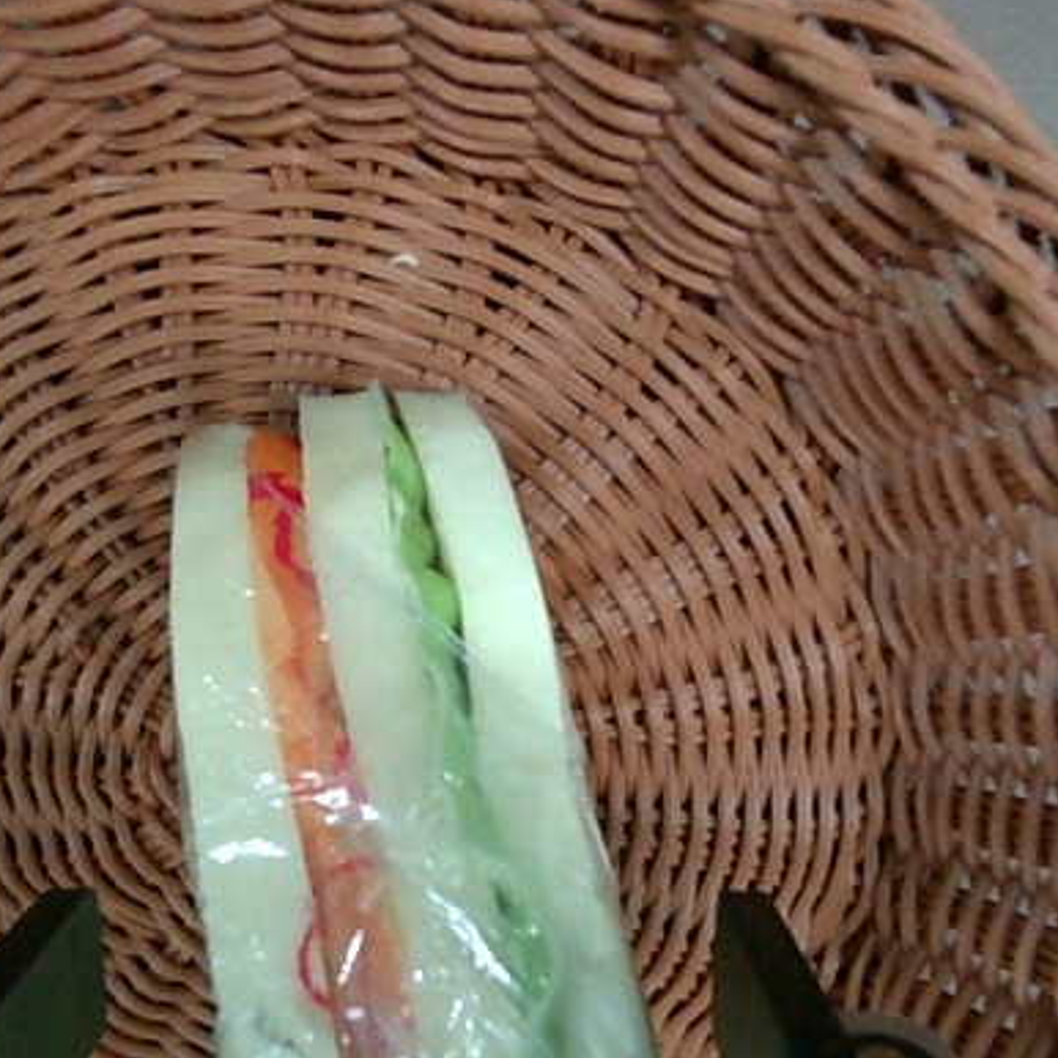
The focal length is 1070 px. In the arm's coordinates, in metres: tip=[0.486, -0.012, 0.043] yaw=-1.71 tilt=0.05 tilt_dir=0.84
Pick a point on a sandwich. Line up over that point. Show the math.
Sandwich: pixel (407, 831)
Spot straight below the gripper: (416, 911)
Gap right in the picture ≈ 0.003 m
Gap up in the picture ≈ 0.027 m
Picture right, in the arm's axes = (cos(yaw), sin(yaw)) = (cos(-1.71), sin(-1.71)) = (-0.139, -0.990)
Picture up, in the arm's axes = (-sin(yaw), cos(yaw)) = (0.990, -0.139)
Move = gap right × picture right + gap up × picture up = 0.003 × (-0.139, -0.990) + 0.027 × (0.990, -0.139) = (0.026, -0.007) m
Goal = tip + move = (0.486, -0.012) + (0.026, -0.007) = (0.512, -0.019) m
Distance to move = √(0.026² + (-0.007)²) = 0.027 m
Lined up to begin with (within 0.02 m)? 0.027 ≥ 0.02, so no
